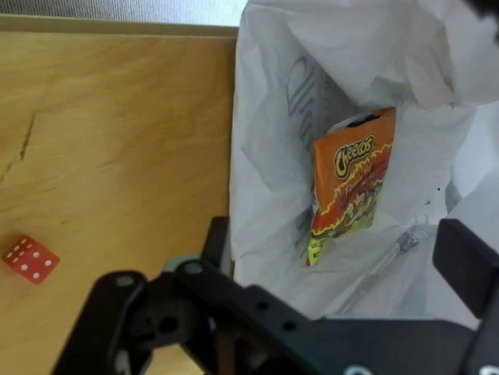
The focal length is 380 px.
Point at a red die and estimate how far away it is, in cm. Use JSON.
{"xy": [31, 258], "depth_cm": 17.1}
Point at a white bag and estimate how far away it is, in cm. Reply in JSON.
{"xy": [263, 172], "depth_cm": 28.9}
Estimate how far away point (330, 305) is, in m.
0.327
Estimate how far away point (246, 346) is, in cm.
9.9
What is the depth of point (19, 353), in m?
0.188
